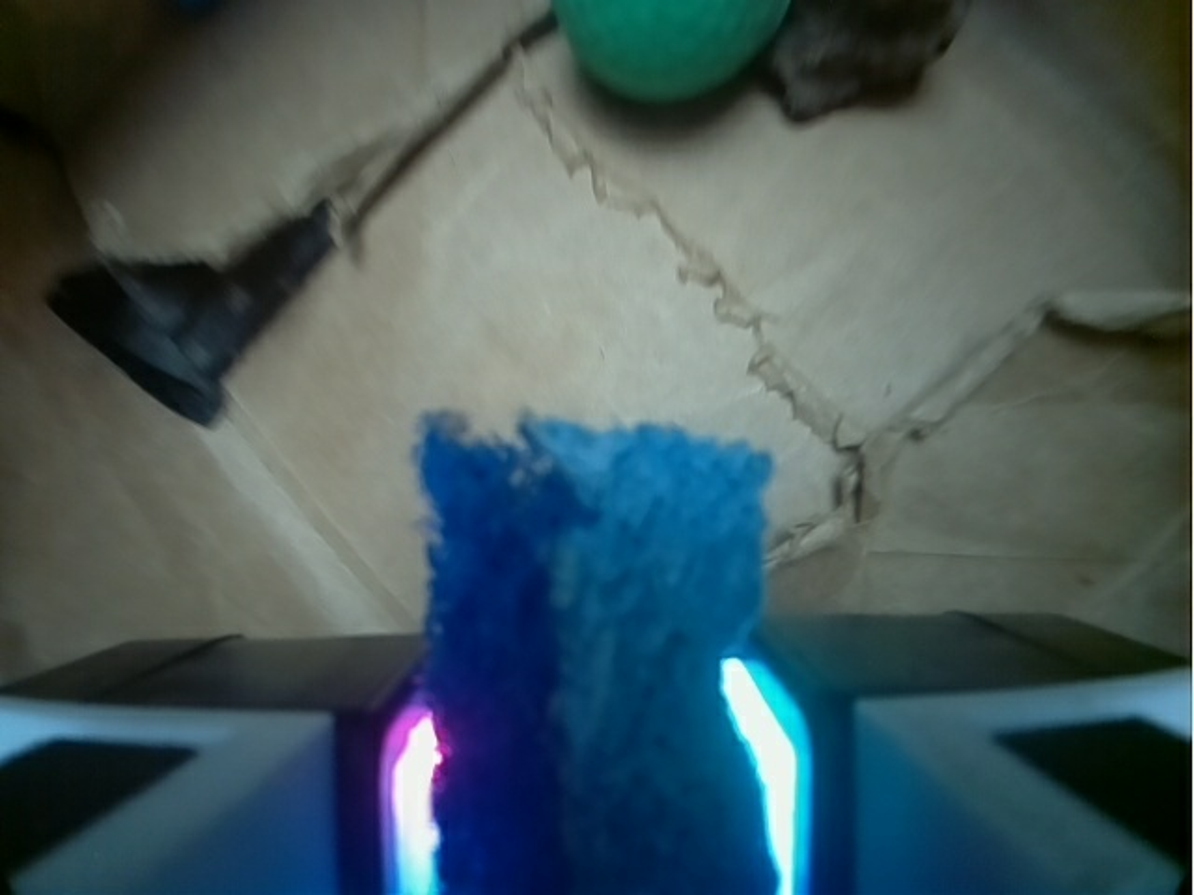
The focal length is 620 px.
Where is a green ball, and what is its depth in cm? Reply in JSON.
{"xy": [657, 51], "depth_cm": 9.3}
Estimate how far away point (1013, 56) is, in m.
0.104
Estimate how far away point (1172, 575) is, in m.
0.099
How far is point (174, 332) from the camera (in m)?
0.127
